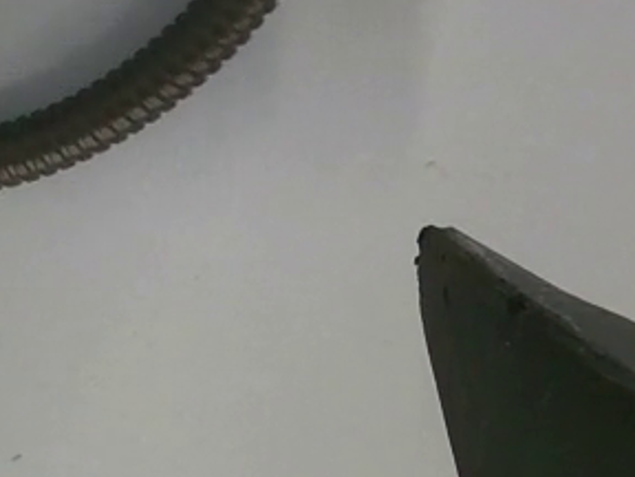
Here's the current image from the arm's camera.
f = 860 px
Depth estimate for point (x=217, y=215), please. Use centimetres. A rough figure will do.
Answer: The depth is 20cm.
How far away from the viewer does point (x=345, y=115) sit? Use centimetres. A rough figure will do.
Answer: It's 19cm away.
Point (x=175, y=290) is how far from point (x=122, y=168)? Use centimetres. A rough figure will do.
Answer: Roughly 4cm in a straight line.
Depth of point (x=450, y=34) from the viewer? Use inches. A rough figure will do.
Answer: Estimated at 7in.
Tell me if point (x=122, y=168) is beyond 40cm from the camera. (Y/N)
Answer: N.
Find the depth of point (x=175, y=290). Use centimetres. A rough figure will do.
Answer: Approximately 21cm.
